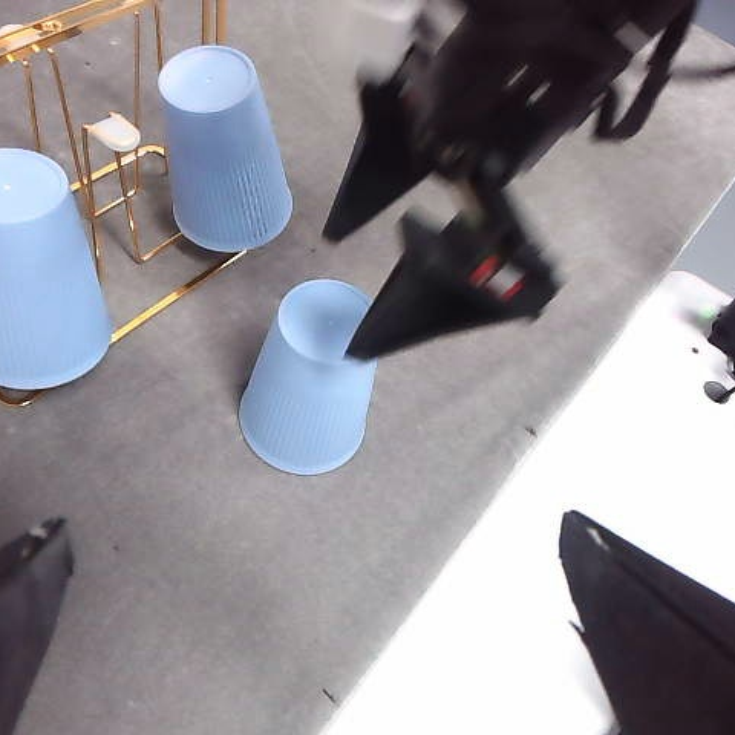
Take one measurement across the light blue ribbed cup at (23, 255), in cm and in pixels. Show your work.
Real size ~ 12.7 cm
Edge pixels: (9, 149), (42, 387)
Size in the image = sqrt((42 - 9)**2 + (387 - 149)**2) = 240 px
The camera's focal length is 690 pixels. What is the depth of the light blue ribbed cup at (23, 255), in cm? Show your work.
Depth = focal length * real size / size in the image = 690 * 12.7 / 240 = 36.5 cm
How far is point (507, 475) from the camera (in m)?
0.46
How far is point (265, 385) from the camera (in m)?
0.38
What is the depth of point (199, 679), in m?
0.37
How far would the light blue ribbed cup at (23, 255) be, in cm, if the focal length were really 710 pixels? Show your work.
Depth = focal length * real size / size in the image = 710 * 12.7 / 240 = 37.6 cm
